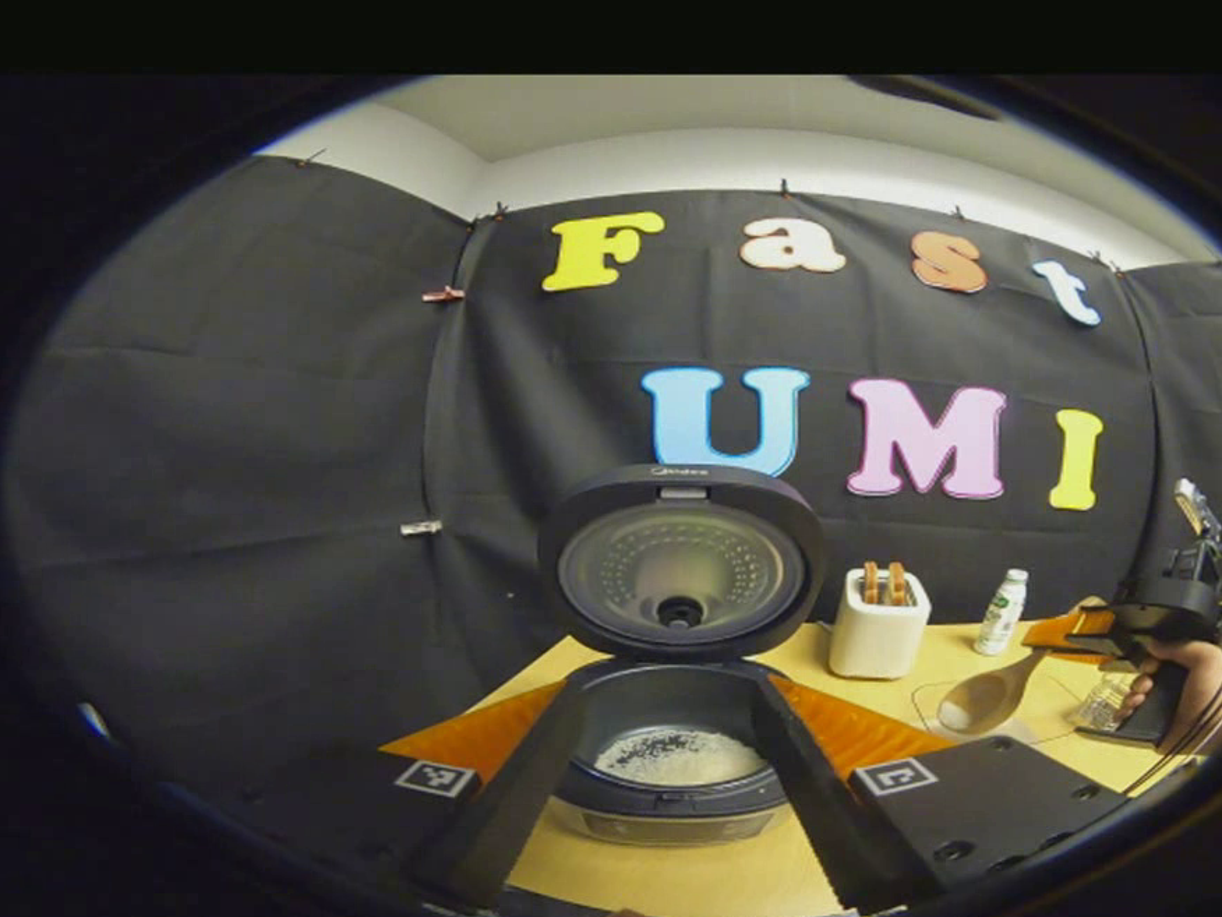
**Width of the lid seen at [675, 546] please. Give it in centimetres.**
24.0cm.

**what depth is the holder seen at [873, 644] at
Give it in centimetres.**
59.5cm.

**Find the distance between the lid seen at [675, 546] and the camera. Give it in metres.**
0.372m.

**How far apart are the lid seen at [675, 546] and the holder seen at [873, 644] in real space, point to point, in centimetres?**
42.9cm.

